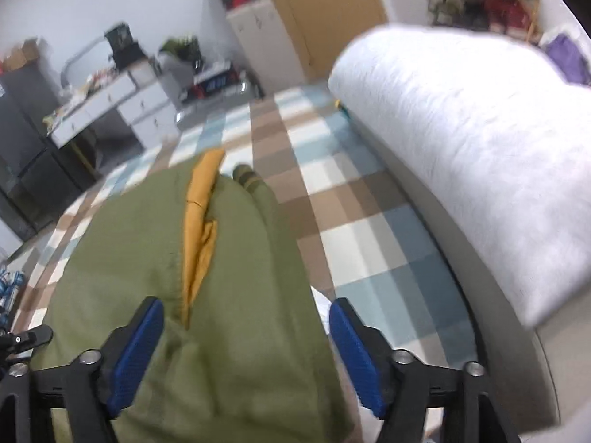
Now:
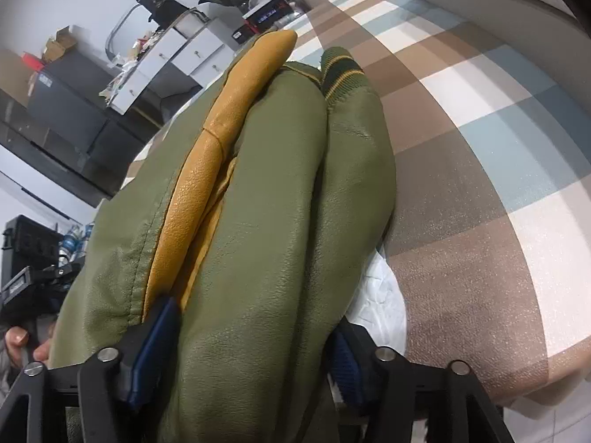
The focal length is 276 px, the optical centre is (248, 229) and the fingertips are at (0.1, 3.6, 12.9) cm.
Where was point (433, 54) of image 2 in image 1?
[340, 204]
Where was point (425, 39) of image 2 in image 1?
[339, 185]
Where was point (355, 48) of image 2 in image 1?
[277, 177]
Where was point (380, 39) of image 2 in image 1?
[302, 172]
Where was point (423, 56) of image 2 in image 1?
[331, 205]
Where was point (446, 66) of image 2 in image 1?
[347, 221]
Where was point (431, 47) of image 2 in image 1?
[341, 197]
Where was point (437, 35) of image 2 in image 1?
[352, 181]
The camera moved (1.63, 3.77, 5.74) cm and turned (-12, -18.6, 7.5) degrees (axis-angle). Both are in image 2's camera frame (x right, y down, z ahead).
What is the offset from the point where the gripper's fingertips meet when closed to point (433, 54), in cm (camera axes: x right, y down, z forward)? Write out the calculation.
Match in image 1: (340, 204)
Lens distortion: too large to triangulate
Depth by eye ~ 12.3 cm
Right of the camera ~ 12.2 cm
Down from the camera ~ -11.6 cm
From the fingertips = (right, down, depth) - fingertips = (12.2, -11.6, 12.3) - (0.1, 3.6, 12.9) = (12.1, -15.2, -0.6) cm
Is that point where the fingertips would close? no
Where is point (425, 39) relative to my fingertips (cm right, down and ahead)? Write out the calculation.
Match in image 1: (339, 185)
Lens distortion: too large to triangulate
Depth by eye ~ 13.4 cm
Right of the camera ~ 13.0 cm
Down from the camera ~ -14.0 cm
From the fingertips = (right, down, depth) - fingertips = (13.0, -14.0, 13.4) - (0.1, 3.6, 12.9) = (12.9, -17.6, 0.5) cm
Is that point where the fingertips would close? no
